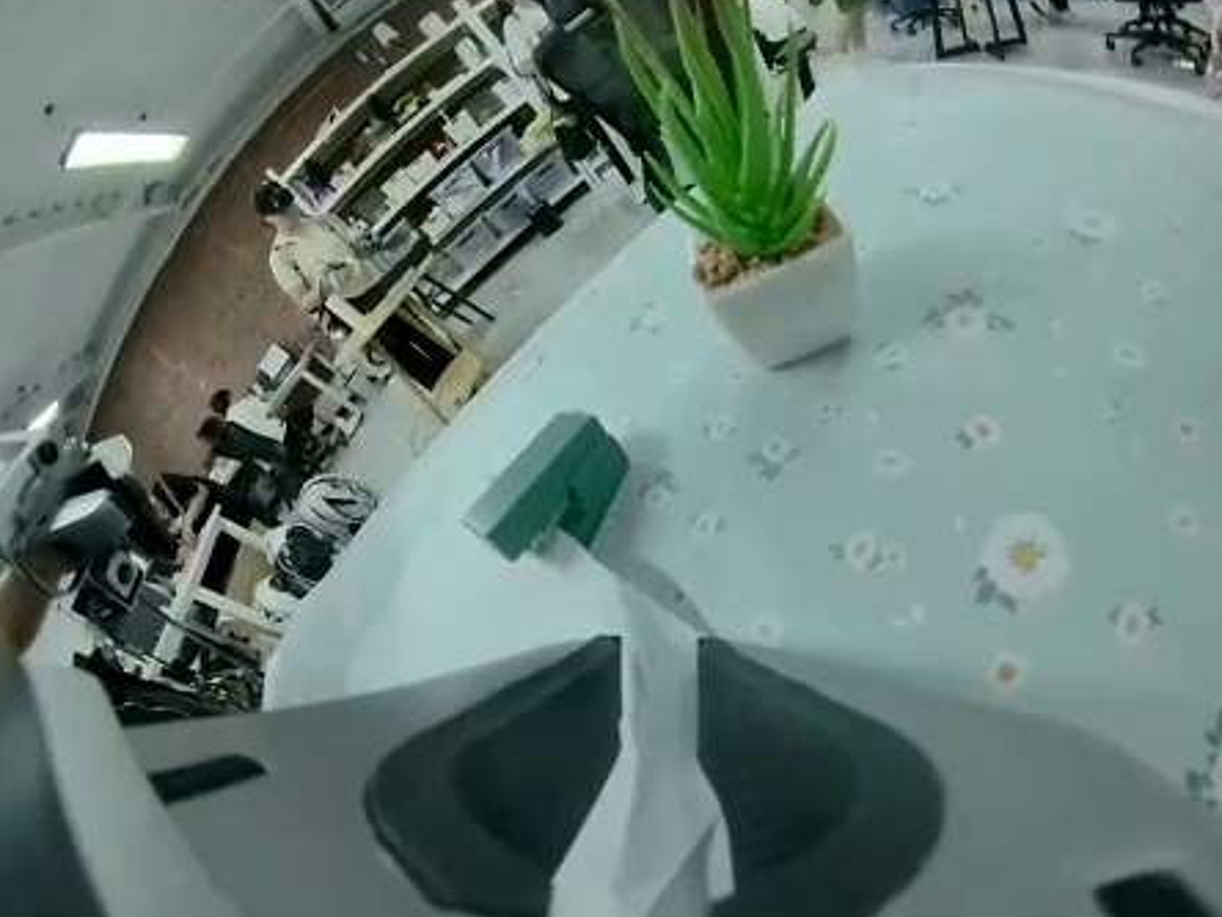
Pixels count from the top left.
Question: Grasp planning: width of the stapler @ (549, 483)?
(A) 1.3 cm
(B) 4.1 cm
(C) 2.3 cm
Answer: (B)

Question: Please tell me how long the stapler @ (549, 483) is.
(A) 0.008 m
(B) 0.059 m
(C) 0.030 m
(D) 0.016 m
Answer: (B)

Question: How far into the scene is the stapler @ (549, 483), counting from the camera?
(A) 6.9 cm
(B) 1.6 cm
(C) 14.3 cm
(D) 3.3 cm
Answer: (C)

